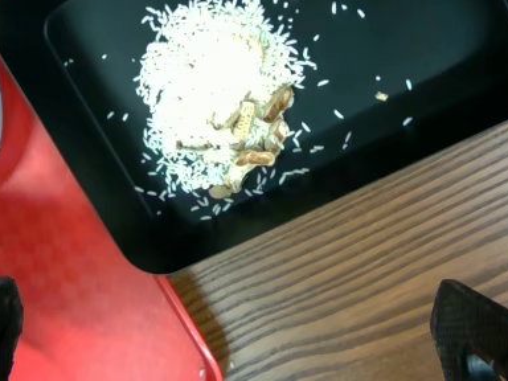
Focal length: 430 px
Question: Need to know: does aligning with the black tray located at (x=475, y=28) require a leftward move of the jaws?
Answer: Nope.

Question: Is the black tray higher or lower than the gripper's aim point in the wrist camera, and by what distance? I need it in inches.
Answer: Up 1.2 inches.

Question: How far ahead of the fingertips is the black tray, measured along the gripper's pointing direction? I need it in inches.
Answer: 6.9 inches.

